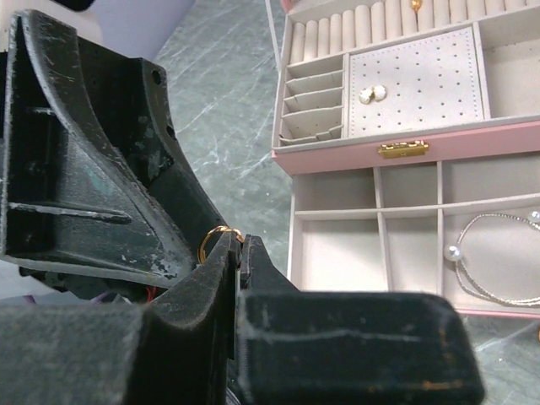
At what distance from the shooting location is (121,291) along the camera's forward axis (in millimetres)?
375

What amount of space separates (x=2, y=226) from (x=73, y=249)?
0.03 m

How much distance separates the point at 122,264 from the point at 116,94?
8.5 cm

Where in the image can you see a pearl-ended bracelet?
(514,263)

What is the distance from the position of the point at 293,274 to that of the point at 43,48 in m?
0.27

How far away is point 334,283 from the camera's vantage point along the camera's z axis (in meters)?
0.35

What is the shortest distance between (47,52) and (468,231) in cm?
32.0

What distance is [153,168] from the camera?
176mm

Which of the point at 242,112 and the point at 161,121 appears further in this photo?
the point at 242,112

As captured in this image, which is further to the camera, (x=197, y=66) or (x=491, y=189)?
(x=197, y=66)

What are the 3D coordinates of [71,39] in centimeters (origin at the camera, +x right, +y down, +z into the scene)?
(-8.4, -6.9, 15.0)

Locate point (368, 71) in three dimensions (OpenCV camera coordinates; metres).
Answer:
(0.088, -0.118, 0.332)

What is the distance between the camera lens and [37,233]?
0.15 meters

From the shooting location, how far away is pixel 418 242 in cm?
32.8

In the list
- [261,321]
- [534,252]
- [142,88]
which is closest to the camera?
[261,321]

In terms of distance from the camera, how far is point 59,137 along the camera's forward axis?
5.91 inches

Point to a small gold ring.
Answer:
[217,239]

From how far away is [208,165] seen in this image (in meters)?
0.48

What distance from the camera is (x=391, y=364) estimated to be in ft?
0.10
